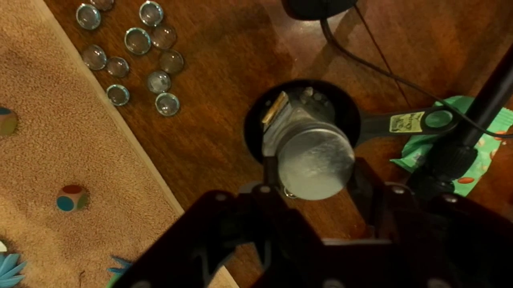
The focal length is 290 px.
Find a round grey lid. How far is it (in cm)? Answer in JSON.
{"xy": [316, 153], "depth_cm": 16.0}
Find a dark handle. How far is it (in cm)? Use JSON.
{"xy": [399, 123], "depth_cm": 23.3}
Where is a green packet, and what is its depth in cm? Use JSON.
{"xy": [417, 147], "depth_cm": 26.8}
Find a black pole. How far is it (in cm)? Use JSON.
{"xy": [451, 156], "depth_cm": 23.8}
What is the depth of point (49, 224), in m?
0.30
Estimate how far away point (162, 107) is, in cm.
26.2
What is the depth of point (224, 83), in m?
0.26
